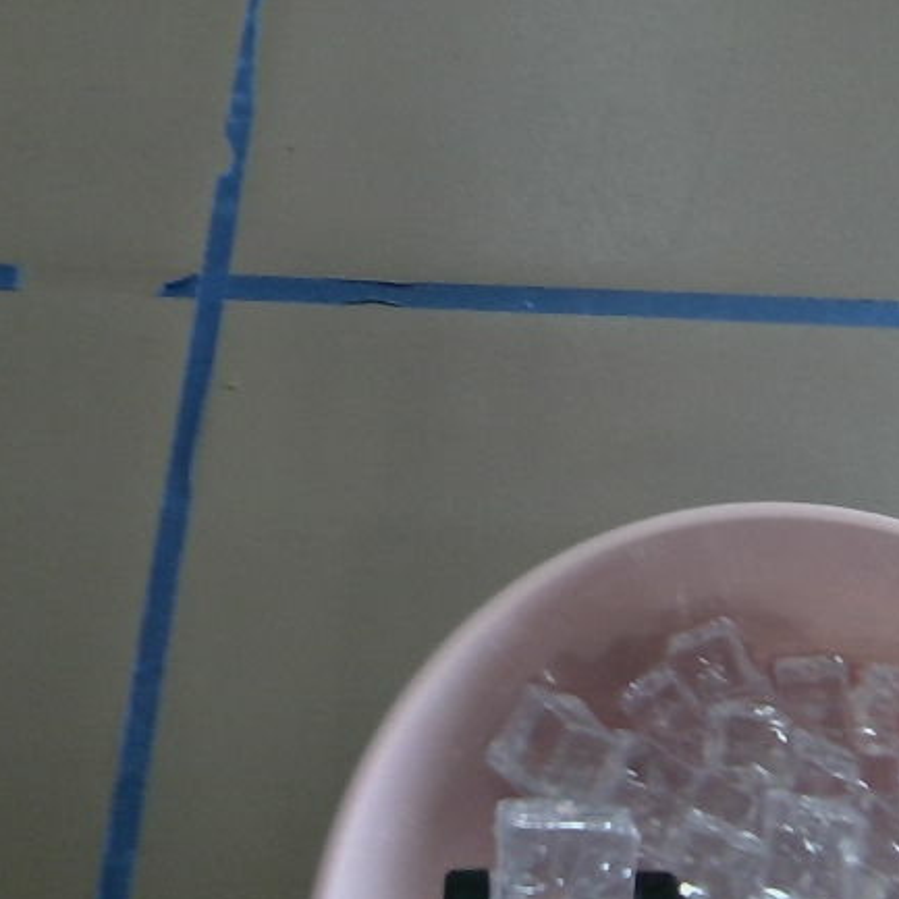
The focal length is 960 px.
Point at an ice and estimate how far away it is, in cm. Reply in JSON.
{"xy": [553, 750], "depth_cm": 25.7}
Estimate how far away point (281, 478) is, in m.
0.32
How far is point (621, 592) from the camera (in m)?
0.24
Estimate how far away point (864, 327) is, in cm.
33.2
